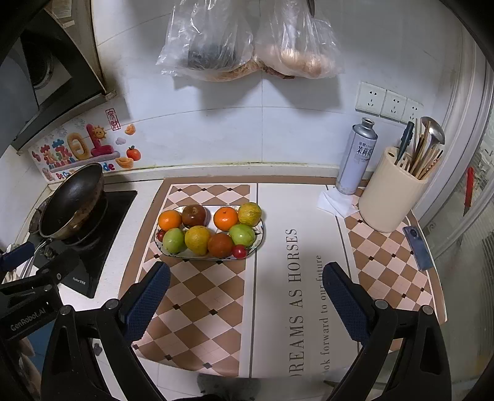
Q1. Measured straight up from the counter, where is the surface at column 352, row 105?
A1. Its height is 26.5 centimetres.

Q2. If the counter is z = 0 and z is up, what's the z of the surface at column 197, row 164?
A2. Its height is 4.3 centimetres.

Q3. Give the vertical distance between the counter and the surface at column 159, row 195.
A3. It's 0.0 centimetres up.

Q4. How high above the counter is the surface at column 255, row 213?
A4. Its height is 6.7 centimetres.

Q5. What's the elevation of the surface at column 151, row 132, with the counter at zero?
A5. Its height is 18.5 centimetres.

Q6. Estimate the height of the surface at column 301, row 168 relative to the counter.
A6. Its height is 3.2 centimetres.

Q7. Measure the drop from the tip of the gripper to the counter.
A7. I'd estimate 27.8 centimetres.

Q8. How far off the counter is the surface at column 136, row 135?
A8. It's 18.2 centimetres up.

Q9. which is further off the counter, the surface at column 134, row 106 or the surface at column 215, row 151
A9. The surface at column 134, row 106 is higher.

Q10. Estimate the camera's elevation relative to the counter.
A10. It's 40.0 centimetres up.

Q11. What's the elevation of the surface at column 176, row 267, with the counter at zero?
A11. Its height is 0.0 centimetres.

